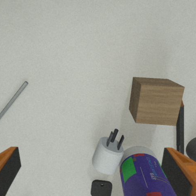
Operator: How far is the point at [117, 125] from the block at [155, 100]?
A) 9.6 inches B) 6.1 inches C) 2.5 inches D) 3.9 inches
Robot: C
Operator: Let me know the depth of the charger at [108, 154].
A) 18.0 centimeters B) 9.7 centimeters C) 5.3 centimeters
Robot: A
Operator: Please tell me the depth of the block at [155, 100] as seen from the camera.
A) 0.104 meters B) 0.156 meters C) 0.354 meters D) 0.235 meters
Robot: B
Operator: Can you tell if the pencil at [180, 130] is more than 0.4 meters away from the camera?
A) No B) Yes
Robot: A
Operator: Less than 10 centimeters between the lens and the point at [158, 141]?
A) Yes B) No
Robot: B
